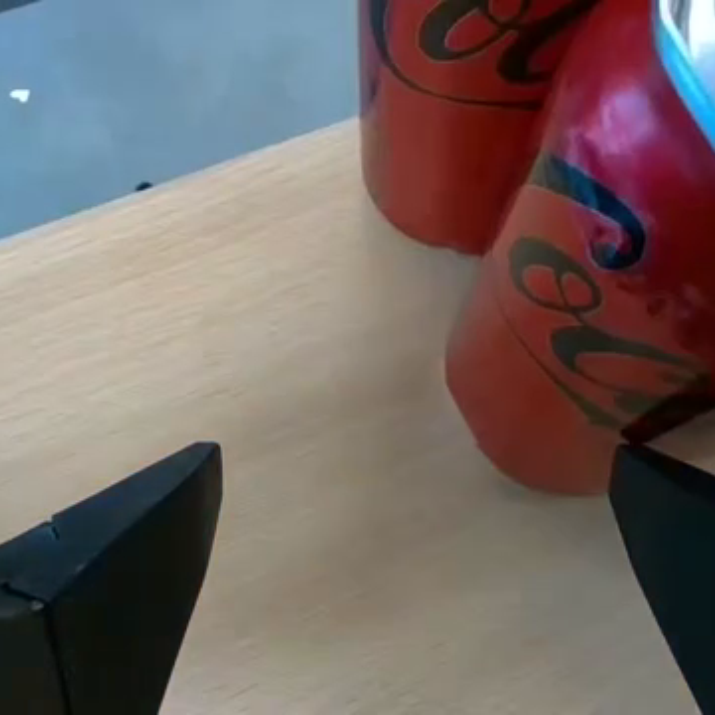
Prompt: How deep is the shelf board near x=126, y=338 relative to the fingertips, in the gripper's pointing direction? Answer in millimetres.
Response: About 80 mm.

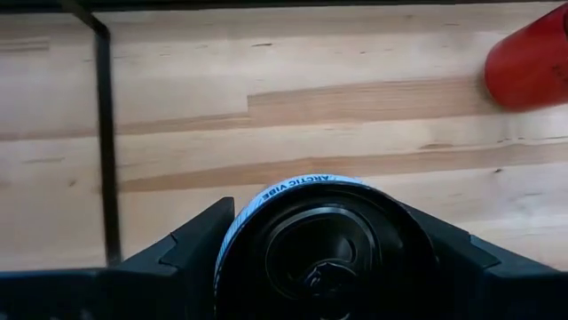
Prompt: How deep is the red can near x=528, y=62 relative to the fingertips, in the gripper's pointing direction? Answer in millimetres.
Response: About 119 mm.

